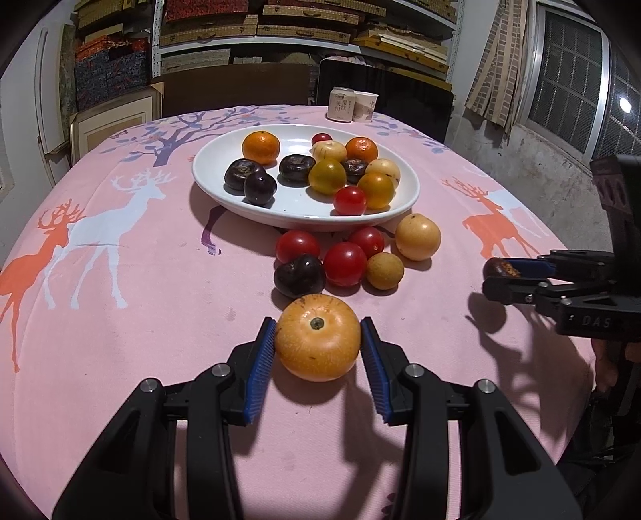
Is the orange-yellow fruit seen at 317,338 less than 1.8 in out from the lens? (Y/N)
N

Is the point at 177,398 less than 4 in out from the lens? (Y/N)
Y

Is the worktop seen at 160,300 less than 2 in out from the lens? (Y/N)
N

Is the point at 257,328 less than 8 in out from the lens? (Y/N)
Y

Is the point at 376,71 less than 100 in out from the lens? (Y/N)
Y

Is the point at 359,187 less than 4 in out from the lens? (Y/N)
N

